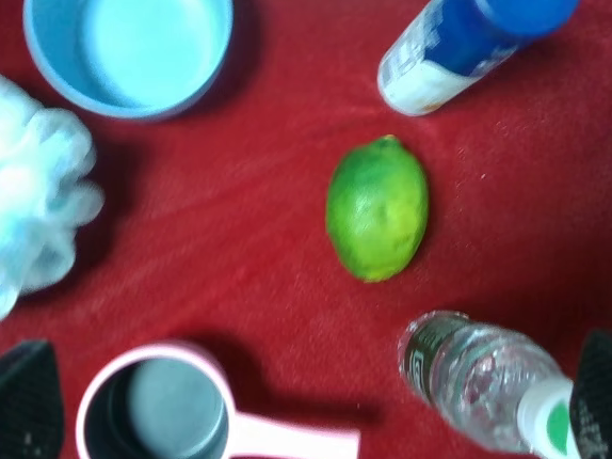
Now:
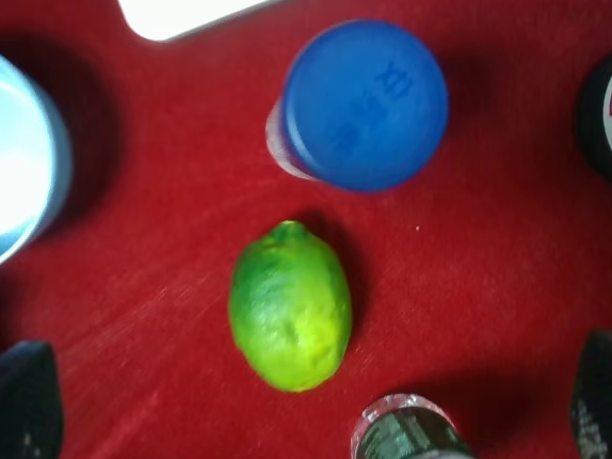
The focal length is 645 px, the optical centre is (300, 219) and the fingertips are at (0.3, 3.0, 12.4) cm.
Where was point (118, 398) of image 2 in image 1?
[213, 266]
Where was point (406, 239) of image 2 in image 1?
[472, 184]
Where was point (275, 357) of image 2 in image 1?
[365, 233]
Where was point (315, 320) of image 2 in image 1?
[403, 209]
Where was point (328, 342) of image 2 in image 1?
[409, 231]
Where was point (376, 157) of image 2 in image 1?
[530, 11]
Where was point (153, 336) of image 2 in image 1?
[251, 220]
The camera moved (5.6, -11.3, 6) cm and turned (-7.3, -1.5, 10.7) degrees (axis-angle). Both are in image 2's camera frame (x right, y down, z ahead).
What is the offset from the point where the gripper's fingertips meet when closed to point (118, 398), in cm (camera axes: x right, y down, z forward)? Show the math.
In image 1: (213, 266)
Lens distortion: small
With the camera's turn undone = (213, 266) rotated by (7.3, 1.5, -10.7) degrees = (233, 198)
Disparity in y = 198 − 398 = -200 px
Pixels from centre = 198 − 219 = -21 px
Depth = (focal length × move down − pixels from centre × move ahead) / disparity = (645 × (-11.3) − (-21) × 6) / (-200) = (-7288.5 − (-126)) / (-200) = -7162.5 / (-200) = 35.8 cm
Right of the camera ≈ -10.0 cm
Down from the camera ≈ 9.8 cm
Offset = (right, down, depth) − fingertips = (-10.0, 9.8, 35.8) − (0.3, 3.0, 12.4) = (-10.3, 6.8, 23.4) cm
If I closed now, would that point be between the fingertips? no
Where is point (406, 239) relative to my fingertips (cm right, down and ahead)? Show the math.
In image 1: (472, 184)
Lens distortion: small
With the camera's turn undone = (472, 184) rotated by (7.3, 1.5, -10.7) degrees = (476, 66)
Disparity in y = 66 − 239 = -173 px
Pixels from centre = 66 − 219 = -153 px
Depth = (focal length × move down − pixels from centre × move ahead) / disparity = (645 × (-11.3) − (-153) × 6) / (-173) = (-7288.5 − (-918)) / (-173) = -6370.5 / (-173) = 36.8 cm
Right of the camera = (x − centre x) × depth / focal length = (406 − 300) × 36.8 / 645 = 6.0 cm
Down from the camera = (y − centre y) × depth / focal length = (239 − 219) × 36.8 / 645 = 1.1 cm
Offset = (right, down, depth) − fingertips = (6.0, 1.1, 36.8) − (0.3, 3.0, 12.4) = (5.7, -1.9, 24.4) cm
If I closed now, would that point be between the fingertips? no
